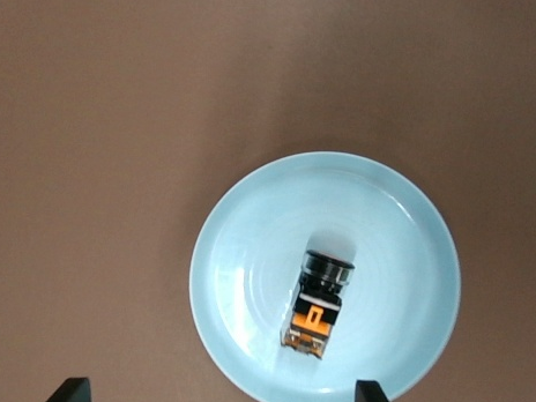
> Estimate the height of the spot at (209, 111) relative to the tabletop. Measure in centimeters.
0.0 centimeters
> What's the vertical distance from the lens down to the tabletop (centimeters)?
32.5 centimeters
